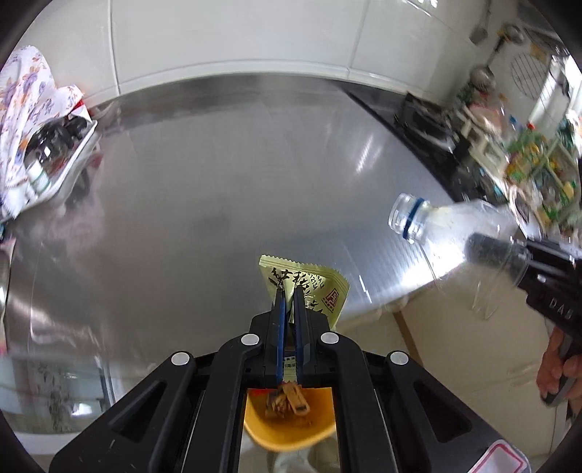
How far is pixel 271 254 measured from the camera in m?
0.212

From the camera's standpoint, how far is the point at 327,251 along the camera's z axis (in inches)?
8.77

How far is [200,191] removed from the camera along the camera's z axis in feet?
0.809

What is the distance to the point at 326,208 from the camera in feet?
0.840

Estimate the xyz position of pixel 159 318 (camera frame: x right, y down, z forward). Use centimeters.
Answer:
(-11.3, 6.9, 16.1)

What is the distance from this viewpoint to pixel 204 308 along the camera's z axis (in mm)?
174

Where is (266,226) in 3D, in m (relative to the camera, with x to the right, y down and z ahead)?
(-0.024, -0.013, 0.230)

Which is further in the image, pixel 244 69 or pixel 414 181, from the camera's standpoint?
pixel 244 69

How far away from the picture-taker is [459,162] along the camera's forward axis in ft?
1.323

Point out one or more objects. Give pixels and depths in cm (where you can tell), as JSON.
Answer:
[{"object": "stainless steel countertop", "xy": [218, 189], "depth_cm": 25.2}, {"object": "yellow-green snack wrapper", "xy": [320, 291], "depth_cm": 13.8}, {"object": "floral cloth", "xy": [22, 95]}, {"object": "yellow bin", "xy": [291, 429]}]

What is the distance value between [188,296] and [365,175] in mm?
278

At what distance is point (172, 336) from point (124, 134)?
1.303 ft

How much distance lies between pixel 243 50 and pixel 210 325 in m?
0.539

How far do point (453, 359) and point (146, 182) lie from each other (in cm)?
97.0

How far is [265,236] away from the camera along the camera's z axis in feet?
0.732

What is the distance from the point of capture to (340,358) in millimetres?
66

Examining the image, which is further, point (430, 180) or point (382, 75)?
point (382, 75)

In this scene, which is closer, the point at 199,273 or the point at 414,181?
the point at 199,273
